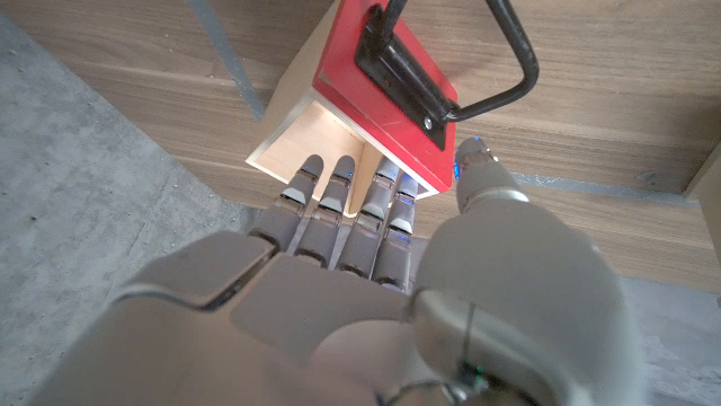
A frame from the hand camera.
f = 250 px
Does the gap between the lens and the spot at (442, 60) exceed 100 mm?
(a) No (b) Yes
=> b
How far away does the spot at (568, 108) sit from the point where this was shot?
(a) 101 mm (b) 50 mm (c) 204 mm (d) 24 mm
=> c
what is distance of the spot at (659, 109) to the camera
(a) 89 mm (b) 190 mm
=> b
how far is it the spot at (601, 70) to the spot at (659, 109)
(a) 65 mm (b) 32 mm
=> a
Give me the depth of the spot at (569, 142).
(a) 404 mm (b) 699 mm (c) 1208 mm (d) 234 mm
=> d
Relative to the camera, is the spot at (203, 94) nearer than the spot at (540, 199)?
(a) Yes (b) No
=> a
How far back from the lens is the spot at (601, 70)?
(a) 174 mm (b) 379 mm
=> a
